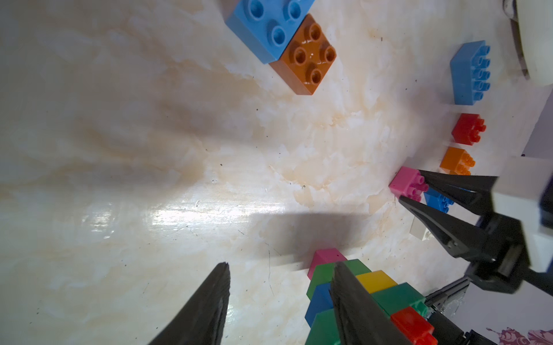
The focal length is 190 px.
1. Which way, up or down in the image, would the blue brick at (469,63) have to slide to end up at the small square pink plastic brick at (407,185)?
Down
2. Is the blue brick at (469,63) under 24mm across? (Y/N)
N
